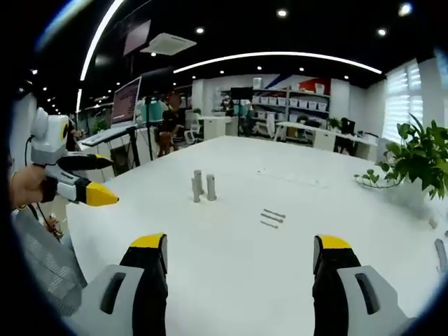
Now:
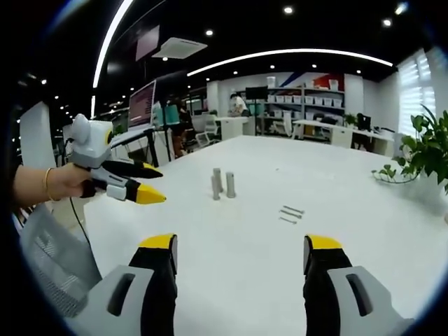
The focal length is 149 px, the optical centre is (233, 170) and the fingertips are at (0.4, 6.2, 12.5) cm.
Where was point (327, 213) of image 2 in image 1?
[309, 217]
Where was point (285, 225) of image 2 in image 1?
[266, 229]
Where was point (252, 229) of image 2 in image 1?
[233, 232]
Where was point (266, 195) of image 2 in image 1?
[247, 198]
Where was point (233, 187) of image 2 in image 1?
[214, 190]
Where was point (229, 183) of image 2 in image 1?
[210, 186]
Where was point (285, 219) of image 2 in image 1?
[266, 223]
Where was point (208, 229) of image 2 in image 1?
[189, 232]
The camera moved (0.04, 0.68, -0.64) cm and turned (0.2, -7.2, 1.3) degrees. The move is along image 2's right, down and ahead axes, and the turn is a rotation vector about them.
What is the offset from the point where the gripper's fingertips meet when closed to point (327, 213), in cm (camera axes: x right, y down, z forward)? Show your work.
Match in image 1: (309, 217)
Lens distortion: too large to triangulate
Depth ≈ 28.2 cm
Right of the camera ≈ 21.5 cm
Down from the camera ≈ 9.8 cm
Offset = (right, down, depth) - fingertips = (21.5, 9.8, 28.2) - (0.4, 6.2, 12.5) = (21.1, 3.6, 15.7) cm
Between the fingers? no
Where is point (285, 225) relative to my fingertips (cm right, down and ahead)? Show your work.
Match in image 1: (266, 229)
Lens distortion: small
Without the rotation = (266, 229) rotated by (-0.2, 7.2, -1.3) degrees = (288, 231)
Disparity in y = 231 - 225 = 6 px, too small to triangulate
Depth ≈ 26.9 cm
Right of the camera ≈ 10.3 cm
Down from the camera ≈ 10.9 cm
Offset = (right, down, depth) - fingertips = (10.3, 10.9, 26.9) - (0.4, 6.2, 12.5) = (9.9, 4.7, 14.4) cm
Between the fingers? no
